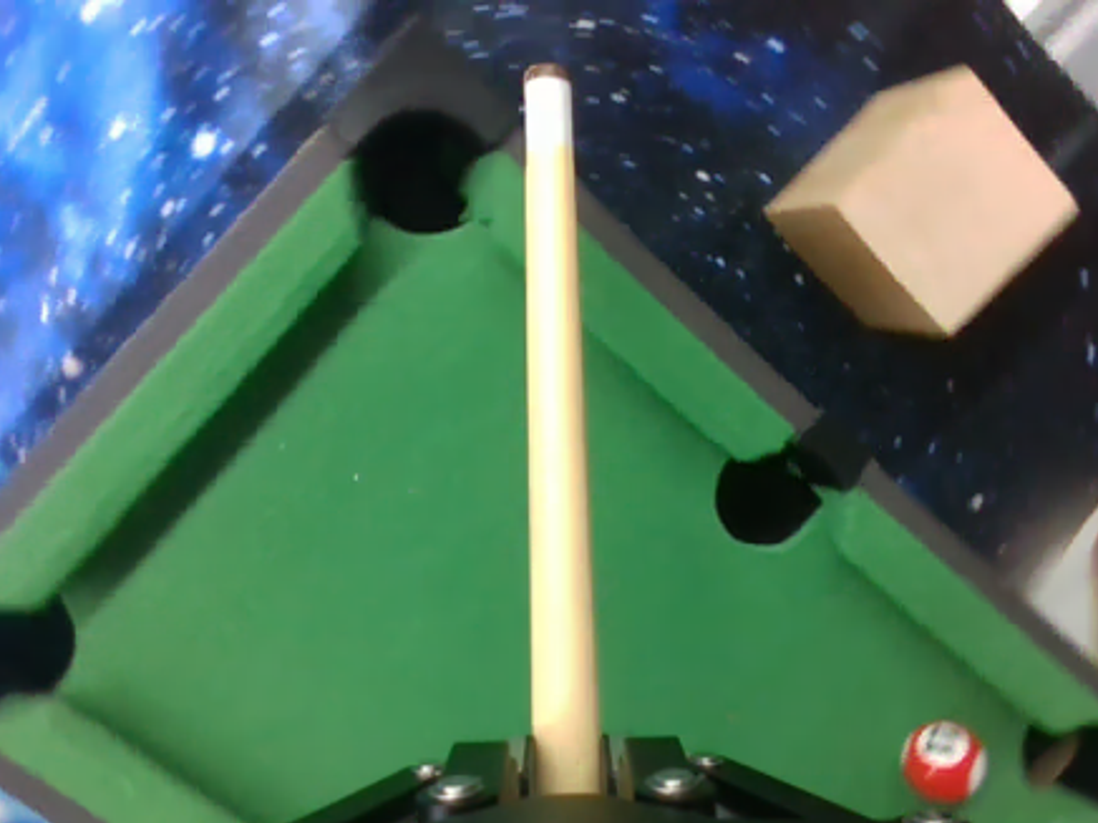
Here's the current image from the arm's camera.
Q: Determine whether the wooden block is narrower than 1 inch.
[A] No
[B] Yes
A: [A]
Q: What is the depth value of the tiny bright-red pool ball?
[A] 14 inches
[B] 7 inches
[C] 3 inches
A: [A]
Q: From this vantage point, how far off is the wooden block?
[A] 14 inches
[B] 34 inches
[C] 21 inches
A: [A]
Q: How much distance separates the camera from the pale wooden cue stick?
[A] 6 inches
[B] 3 inches
[C] 13 inches
A: [A]
